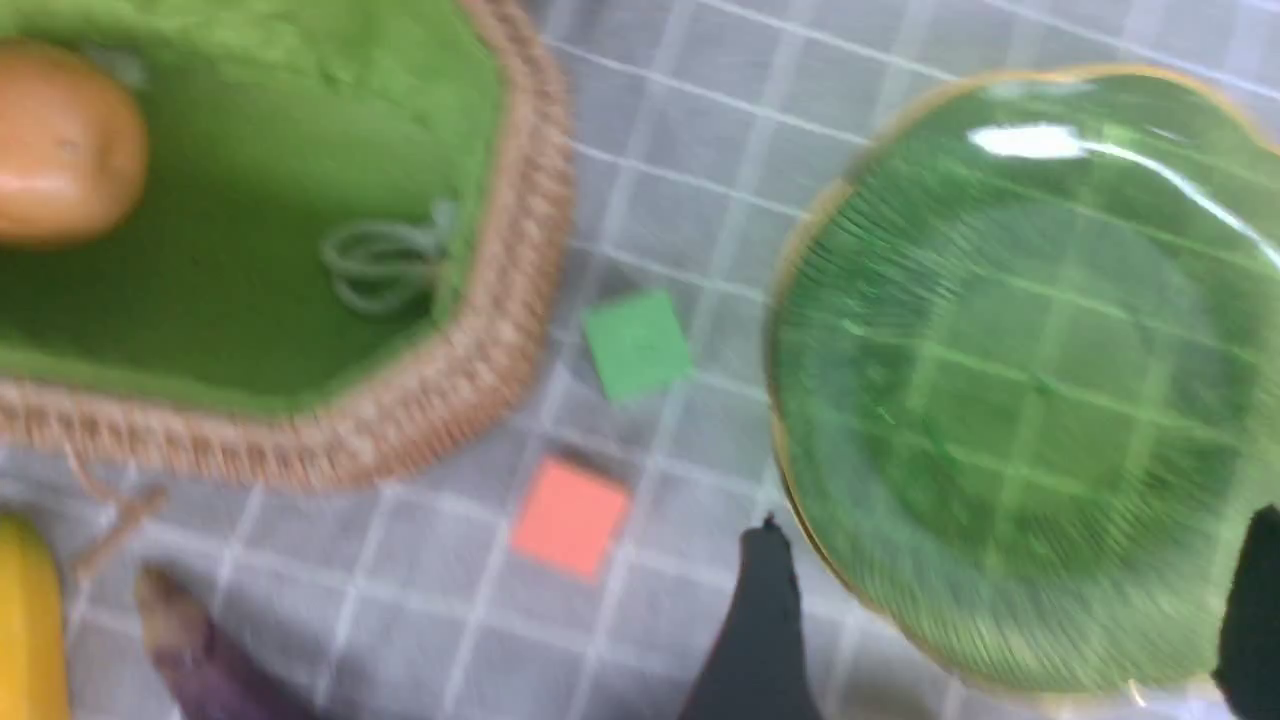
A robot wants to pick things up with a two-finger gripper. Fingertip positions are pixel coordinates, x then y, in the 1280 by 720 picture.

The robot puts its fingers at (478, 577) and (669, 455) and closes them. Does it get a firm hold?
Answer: Yes

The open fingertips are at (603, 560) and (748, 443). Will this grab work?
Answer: No

